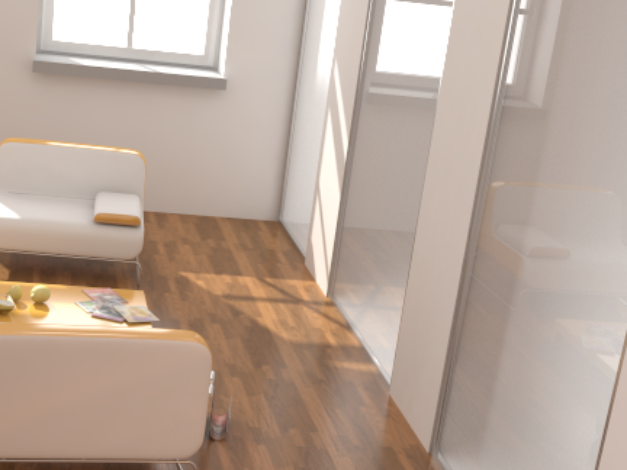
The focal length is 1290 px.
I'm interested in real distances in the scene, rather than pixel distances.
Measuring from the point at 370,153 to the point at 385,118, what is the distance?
0.29m

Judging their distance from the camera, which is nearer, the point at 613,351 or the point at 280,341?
the point at 613,351

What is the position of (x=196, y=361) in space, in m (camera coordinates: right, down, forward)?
(-0.43, 0.47, 4.75)

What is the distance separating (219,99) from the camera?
919 centimetres

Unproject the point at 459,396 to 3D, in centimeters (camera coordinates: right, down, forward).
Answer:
(61, 68, 540)

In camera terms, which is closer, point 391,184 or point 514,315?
point 514,315

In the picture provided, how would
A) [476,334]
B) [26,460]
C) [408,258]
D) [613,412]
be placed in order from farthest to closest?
[408,258]
[476,334]
[26,460]
[613,412]

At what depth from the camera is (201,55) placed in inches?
370

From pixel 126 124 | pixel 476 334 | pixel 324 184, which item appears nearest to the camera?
pixel 476 334

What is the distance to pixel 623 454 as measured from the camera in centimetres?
389

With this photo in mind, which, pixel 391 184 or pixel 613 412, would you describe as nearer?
pixel 613 412

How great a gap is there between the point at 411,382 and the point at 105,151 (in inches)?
112

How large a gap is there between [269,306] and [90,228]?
112 centimetres

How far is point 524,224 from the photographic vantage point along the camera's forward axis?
4882mm

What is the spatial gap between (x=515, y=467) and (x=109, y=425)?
4.97 ft

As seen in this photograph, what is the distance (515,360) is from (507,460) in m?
0.38

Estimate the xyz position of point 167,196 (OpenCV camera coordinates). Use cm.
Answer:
(-105, -27, 929)

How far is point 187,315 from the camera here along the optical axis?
7100mm

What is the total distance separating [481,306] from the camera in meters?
5.25

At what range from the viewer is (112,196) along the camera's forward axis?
774cm

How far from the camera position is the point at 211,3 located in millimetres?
9321

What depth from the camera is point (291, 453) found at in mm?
5467

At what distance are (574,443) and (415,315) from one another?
1.82 metres
